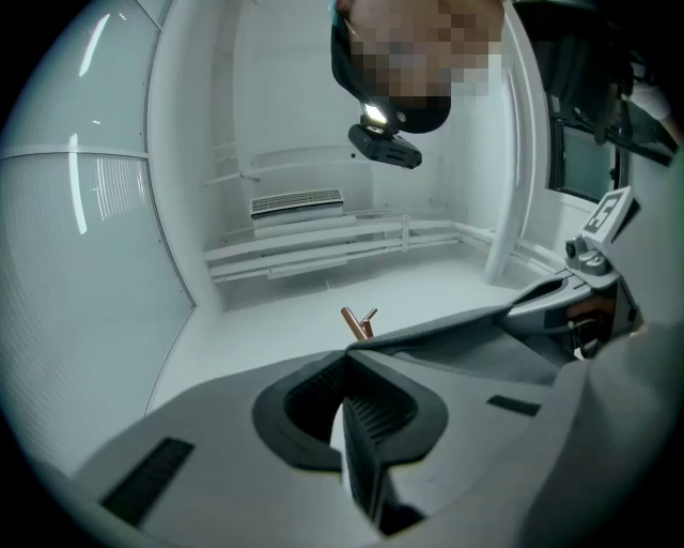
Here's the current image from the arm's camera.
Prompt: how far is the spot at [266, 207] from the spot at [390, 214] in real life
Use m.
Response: 1.293 m.

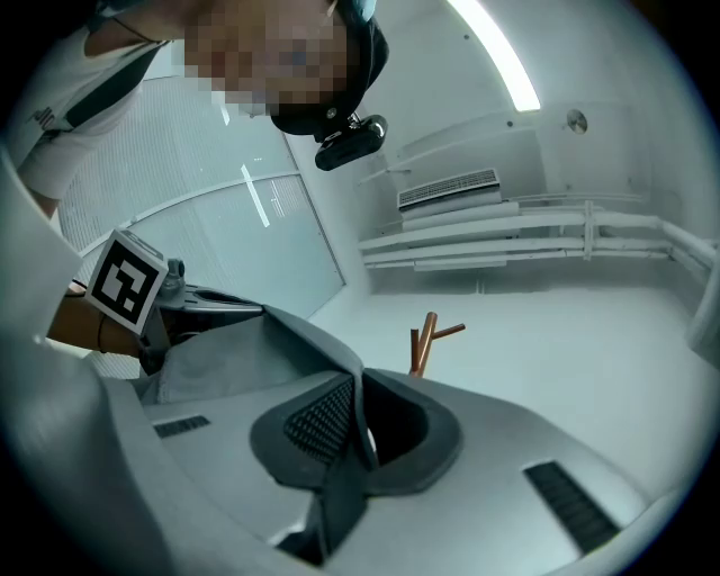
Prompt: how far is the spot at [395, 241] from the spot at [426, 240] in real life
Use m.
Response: 0.253 m.

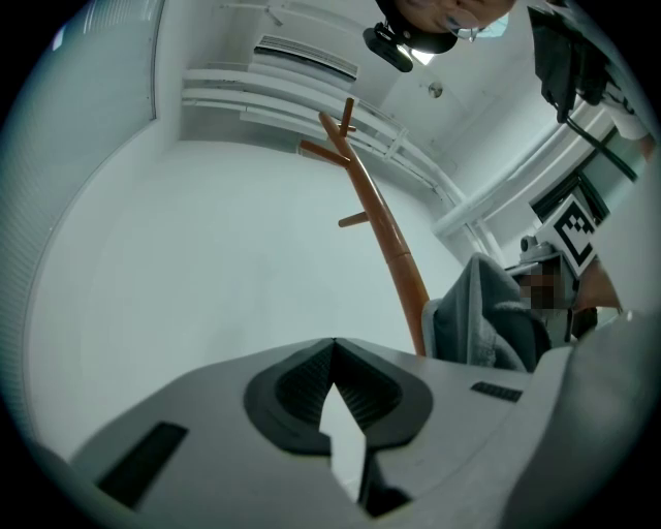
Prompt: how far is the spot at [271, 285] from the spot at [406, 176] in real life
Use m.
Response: 2.114 m.

